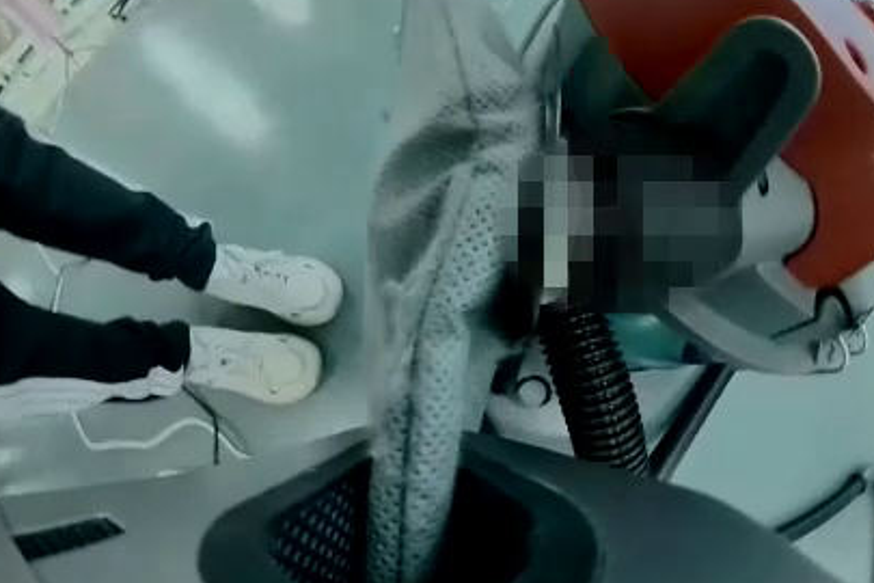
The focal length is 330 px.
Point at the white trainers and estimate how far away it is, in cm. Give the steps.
Position in the image: (279, 286)
Edge pixels: (215, 266), (339, 301)
Apparent span = √((339 − 215)² + (301 − 266)²) = 129 px
Actual span ≈ 18.3 cm
Distance from the camera = focal length × actual span / apparent span = 330 × 18.3 / 129 = 46.8 cm
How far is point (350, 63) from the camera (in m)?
0.659
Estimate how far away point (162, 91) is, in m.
0.755
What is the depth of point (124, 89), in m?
0.814
